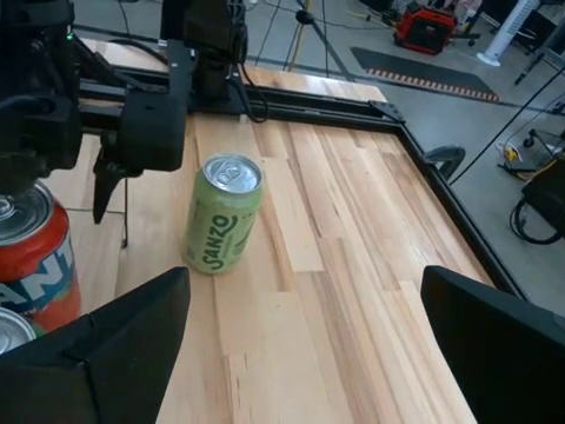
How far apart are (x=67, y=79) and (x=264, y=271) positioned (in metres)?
0.28

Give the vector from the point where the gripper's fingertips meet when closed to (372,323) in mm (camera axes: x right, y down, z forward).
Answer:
(92, 105, 320)

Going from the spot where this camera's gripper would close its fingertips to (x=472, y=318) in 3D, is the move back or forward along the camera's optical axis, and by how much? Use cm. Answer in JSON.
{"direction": "back", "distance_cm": 2.4}

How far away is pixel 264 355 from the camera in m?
0.37

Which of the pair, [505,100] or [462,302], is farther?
[505,100]

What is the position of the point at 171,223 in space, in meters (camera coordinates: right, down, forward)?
(-0.130, 0.013, 0.442)

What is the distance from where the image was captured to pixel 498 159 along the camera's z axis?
2792 millimetres

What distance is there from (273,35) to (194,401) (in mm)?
3135

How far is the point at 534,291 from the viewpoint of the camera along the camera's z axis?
1.88 metres

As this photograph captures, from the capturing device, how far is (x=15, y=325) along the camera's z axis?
0.541ft

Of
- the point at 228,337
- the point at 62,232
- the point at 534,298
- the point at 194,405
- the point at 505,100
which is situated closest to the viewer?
the point at 62,232

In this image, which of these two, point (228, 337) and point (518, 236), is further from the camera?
point (518, 236)

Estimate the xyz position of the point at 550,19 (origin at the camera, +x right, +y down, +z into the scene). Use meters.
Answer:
(3.128, -2.248, 4.511)

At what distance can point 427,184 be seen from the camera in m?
0.67

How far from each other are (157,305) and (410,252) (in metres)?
0.49

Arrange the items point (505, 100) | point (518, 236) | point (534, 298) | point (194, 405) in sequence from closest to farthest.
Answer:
1. point (194, 405)
2. point (534, 298)
3. point (518, 236)
4. point (505, 100)

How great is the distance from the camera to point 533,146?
3.09 m

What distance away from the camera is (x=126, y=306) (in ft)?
0.25

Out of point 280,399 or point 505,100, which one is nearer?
point 280,399

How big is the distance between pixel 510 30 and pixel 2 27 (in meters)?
5.22

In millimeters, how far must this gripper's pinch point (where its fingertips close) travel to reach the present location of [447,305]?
36

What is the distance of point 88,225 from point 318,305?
24.9 centimetres

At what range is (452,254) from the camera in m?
0.56

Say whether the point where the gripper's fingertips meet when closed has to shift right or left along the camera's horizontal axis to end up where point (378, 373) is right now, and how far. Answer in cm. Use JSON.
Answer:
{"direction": "right", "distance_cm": 8.9}

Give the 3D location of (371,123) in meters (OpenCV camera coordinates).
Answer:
(0.166, -0.167, 0.723)

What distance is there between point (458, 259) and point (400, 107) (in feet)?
8.51

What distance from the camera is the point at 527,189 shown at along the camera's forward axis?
93.77 inches
